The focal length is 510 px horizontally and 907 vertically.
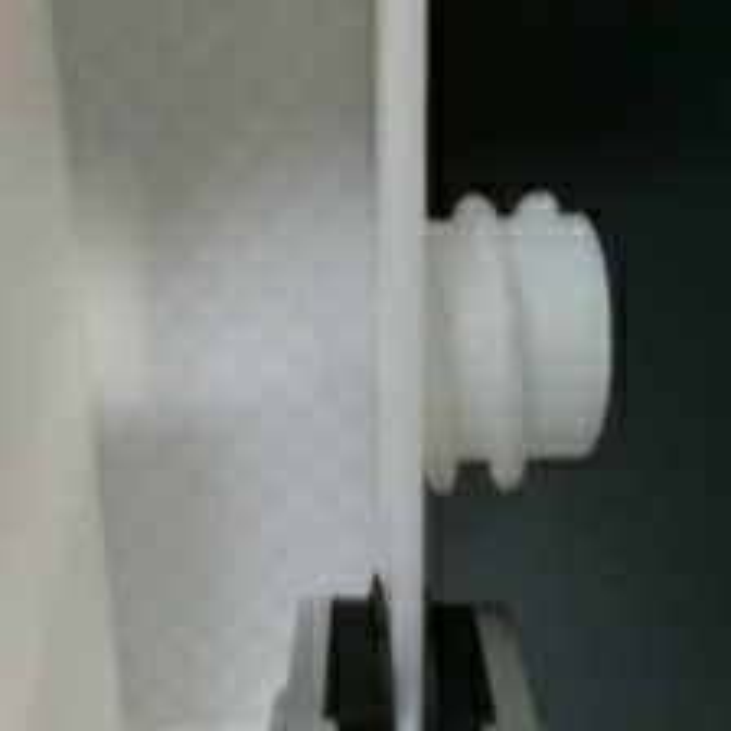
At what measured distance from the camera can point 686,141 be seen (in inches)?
4.31

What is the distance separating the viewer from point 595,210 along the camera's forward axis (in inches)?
4.45

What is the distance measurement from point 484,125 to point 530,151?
0.01 metres

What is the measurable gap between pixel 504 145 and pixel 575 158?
0.051 feet

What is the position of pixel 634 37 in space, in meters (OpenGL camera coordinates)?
(0.054, 0.037, -0.106)

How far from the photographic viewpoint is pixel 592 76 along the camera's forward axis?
0.11 m

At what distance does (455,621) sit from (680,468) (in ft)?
0.23

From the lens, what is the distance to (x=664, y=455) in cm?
12.2

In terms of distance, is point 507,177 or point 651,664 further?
point 651,664

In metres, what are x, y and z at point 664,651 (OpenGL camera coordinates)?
(0.074, -0.042, -0.131)

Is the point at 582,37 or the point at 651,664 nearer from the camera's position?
the point at 582,37

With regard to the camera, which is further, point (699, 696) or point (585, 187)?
point (699, 696)

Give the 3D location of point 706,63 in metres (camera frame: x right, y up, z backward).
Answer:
(0.070, 0.035, -0.107)

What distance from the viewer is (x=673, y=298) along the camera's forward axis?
11.5 cm

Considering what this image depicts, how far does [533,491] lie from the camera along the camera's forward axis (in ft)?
0.40

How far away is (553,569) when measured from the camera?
0.13 m

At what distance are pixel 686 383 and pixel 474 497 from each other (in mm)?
50

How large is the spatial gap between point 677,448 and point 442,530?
0.184 feet

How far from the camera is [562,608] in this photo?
12.8 cm

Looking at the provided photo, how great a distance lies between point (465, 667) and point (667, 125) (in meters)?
0.08

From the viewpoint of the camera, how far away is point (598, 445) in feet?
0.40
